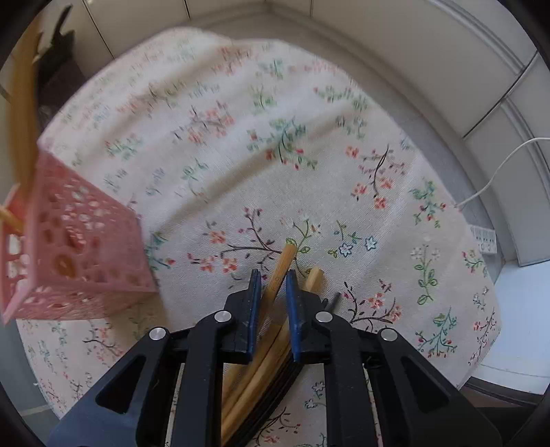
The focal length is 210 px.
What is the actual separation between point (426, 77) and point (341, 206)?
597 millimetres

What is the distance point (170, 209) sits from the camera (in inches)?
5.58

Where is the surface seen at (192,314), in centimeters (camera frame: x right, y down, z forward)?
(-5.4, 5.9, 12.4)

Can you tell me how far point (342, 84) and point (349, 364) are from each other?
0.22 meters

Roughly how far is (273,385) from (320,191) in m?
0.14

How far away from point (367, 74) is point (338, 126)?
632mm

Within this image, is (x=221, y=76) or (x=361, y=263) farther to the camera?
(x=221, y=76)

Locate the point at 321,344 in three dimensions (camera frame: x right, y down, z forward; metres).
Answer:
(0.018, 0.045, 0.070)

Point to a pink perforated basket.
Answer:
[79, 248]

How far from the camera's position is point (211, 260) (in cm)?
13.3

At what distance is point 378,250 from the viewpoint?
133mm

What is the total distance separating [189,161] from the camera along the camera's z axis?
0.15 metres

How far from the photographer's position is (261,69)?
18.1cm

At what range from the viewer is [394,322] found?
0.395 feet

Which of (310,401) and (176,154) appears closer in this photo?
(310,401)

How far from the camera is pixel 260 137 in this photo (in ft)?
0.50

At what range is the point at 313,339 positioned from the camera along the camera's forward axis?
2.82 inches

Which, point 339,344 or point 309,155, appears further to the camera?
point 309,155
